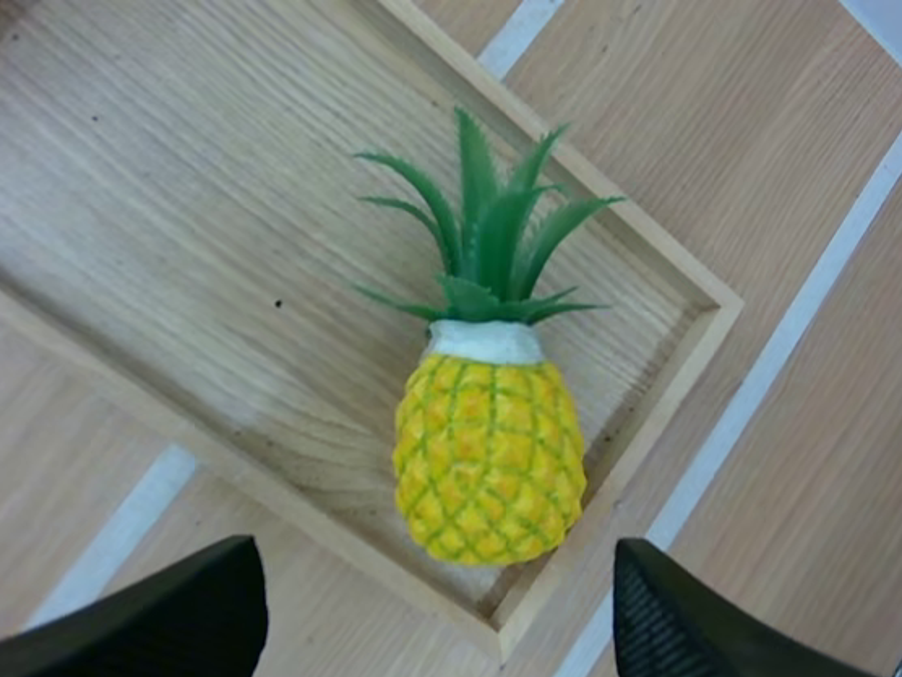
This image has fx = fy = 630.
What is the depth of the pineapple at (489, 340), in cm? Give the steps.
Physical span ~ 11.8 cm
Endpoints: (489, 146), (489, 564)
Span in pixels = 564 - 146 = 418 px
Depth = focal length * physical span / span in pixels = 630 * 11.8 / 418 = 17.8 cm
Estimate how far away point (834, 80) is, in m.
0.277
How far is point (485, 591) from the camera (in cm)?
22.9
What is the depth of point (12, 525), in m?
0.200
